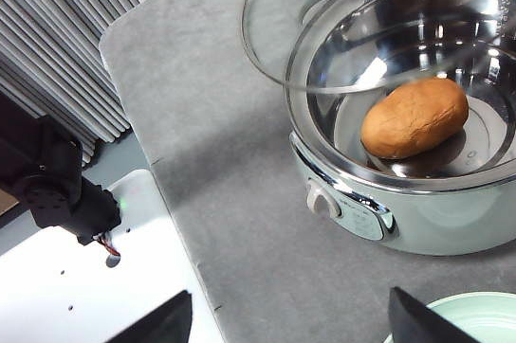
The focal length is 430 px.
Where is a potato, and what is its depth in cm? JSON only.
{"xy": [425, 111], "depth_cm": 34.9}
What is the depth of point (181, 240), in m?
0.485
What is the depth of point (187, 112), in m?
0.574
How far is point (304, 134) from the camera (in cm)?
34.0
